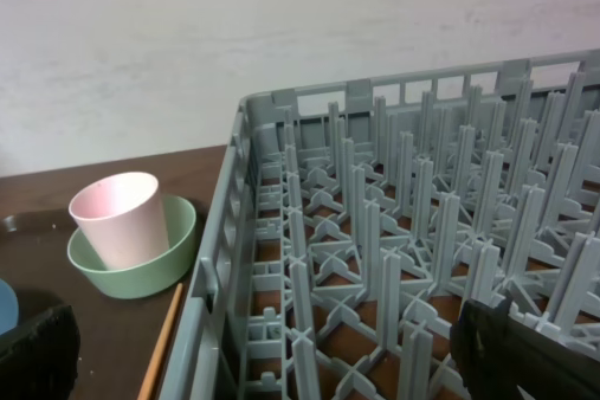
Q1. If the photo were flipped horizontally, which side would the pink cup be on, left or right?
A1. Right.

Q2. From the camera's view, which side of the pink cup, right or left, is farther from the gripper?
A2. Left.

